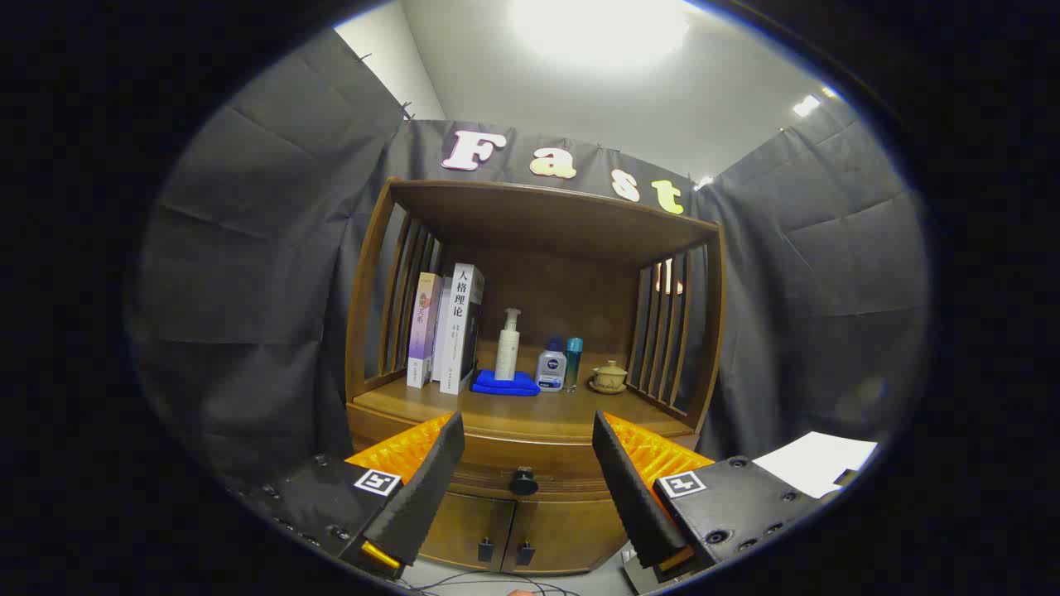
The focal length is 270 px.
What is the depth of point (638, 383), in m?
0.61
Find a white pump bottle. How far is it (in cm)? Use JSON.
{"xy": [509, 336], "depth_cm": 57.0}
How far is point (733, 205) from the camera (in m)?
1.12
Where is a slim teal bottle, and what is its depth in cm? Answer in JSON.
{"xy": [575, 340], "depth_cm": 58.9}
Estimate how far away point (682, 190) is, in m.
1.35
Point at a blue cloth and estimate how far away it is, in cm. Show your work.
Pixel: (520, 386)
Opposite edges: (475, 381), (536, 384)
Size in the image = √((536 − 475)² + (384 − 381)²) = 61 px
Actual size ≈ 12.0 cm
Distance from the camera = focal length × actual size ÷ size in the image = 270 × 12.0 ÷ 61 = 53.1 cm
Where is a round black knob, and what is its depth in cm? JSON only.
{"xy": [524, 485], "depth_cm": 27.0}
